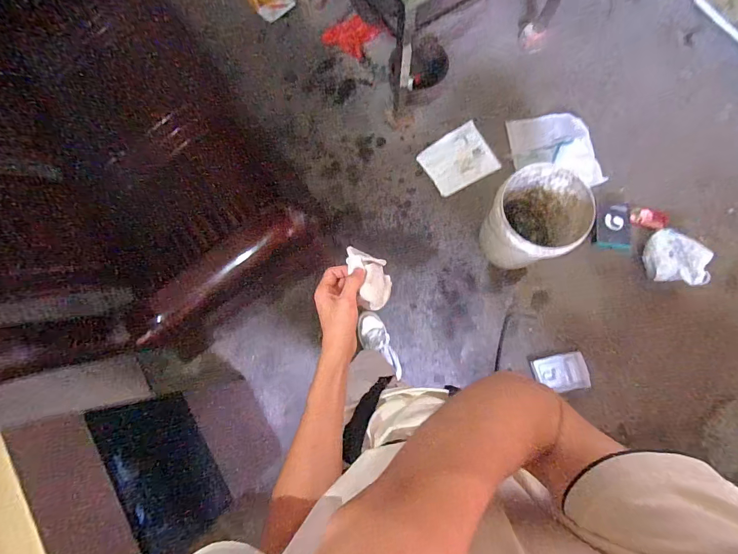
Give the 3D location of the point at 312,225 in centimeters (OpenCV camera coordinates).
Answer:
(-20.6, -18.7, 134.6)

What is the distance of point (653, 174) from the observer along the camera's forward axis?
4.541 feet

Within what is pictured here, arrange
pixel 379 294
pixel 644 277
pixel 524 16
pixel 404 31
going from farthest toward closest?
pixel 524 16 → pixel 644 277 → pixel 404 31 → pixel 379 294

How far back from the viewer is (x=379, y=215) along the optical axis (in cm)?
134.2

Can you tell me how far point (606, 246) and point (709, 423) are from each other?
602 mm

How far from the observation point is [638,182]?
1426 mm

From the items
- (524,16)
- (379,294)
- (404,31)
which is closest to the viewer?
(379,294)

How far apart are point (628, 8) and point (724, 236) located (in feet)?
2.82

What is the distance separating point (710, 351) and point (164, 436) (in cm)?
147.6

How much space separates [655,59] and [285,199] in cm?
138.4

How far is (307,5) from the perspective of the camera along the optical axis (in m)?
1.39

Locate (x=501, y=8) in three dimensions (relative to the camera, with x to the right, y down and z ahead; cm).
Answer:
(46.3, -93.8, 130.4)

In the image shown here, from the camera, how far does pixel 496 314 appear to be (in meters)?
1.25

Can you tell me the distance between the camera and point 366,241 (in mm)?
1340

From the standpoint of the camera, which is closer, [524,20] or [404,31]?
[404,31]

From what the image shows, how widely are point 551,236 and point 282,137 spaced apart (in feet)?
3.17

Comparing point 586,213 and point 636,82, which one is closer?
point 586,213

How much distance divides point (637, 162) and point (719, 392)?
2.732 ft

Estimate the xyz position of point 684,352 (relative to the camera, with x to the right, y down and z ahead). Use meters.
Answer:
(0.985, 0.235, 1.163)

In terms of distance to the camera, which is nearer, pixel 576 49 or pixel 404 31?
pixel 404 31

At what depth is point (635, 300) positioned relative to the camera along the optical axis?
4.021 ft

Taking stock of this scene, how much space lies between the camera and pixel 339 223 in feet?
4.45

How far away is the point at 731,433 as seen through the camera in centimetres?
108.8
